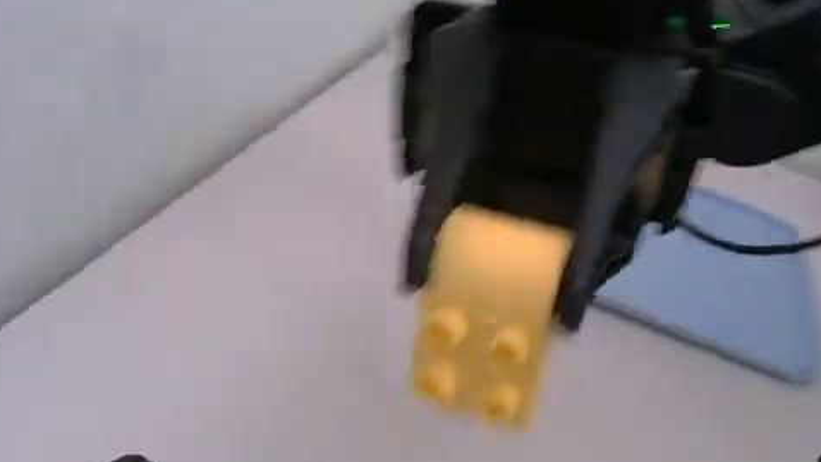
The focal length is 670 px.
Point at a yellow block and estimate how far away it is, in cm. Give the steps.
Location: (495, 318)
Opposite edges: (421, 302), (551, 329)
Size in the image = sqrt((551 - 421)**2 + (329 - 302)**2) = 133 px
True size ~ 3.1 cm
Distance = focal length * true size / size in the image = 670 * 3.1 / 133 = 15.6 cm
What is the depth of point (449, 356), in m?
0.159
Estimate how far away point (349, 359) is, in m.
0.470
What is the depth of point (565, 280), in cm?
15.5
